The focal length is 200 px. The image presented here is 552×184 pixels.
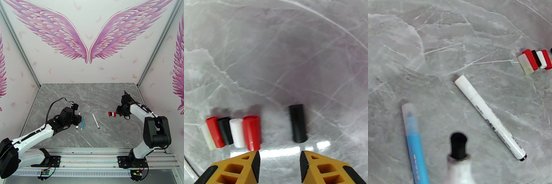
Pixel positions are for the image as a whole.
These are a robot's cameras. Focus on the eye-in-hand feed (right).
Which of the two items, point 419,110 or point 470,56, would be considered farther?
point 470,56

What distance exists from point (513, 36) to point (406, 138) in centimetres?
26.5

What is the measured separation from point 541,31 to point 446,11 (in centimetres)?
22.9

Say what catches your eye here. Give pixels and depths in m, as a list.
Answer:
- blue pen [416,150]: 0.203 m
- white pen [491,117]: 0.255 m

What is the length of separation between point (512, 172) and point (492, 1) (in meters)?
0.319

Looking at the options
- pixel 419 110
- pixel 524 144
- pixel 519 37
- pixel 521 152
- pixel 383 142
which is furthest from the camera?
pixel 519 37

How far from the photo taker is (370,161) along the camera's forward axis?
7.40 inches

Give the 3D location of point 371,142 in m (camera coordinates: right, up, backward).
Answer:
(-0.097, -0.054, -0.196)

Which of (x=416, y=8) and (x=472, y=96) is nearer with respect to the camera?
(x=472, y=96)

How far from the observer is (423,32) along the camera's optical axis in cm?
27.4

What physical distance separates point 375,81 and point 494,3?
280 millimetres

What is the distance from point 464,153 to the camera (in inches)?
2.26

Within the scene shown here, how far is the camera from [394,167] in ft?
0.647

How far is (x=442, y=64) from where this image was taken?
26.8 cm

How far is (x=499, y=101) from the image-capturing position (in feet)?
0.937

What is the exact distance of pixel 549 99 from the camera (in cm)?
33.7

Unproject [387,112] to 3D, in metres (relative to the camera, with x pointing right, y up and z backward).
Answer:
(-0.083, -0.022, -0.216)

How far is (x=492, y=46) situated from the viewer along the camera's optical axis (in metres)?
0.320
